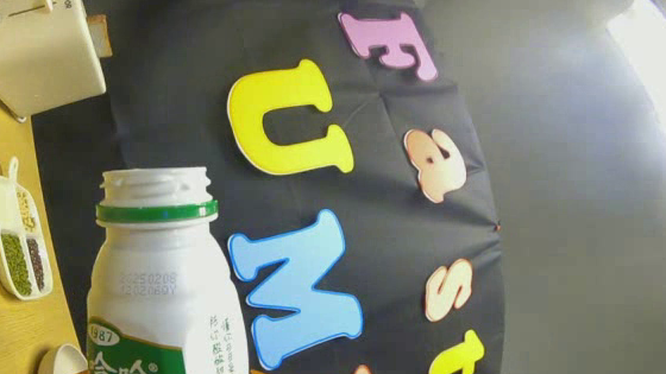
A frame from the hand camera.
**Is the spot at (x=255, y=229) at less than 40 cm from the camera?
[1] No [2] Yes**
[1]

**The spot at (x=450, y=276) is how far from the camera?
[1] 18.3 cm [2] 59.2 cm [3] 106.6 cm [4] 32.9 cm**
[3]

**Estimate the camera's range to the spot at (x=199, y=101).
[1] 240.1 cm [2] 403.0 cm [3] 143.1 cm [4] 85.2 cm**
[4]

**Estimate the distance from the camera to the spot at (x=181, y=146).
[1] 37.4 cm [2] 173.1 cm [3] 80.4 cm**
[3]

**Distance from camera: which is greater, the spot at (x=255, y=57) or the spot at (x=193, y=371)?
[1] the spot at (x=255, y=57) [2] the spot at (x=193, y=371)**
[1]

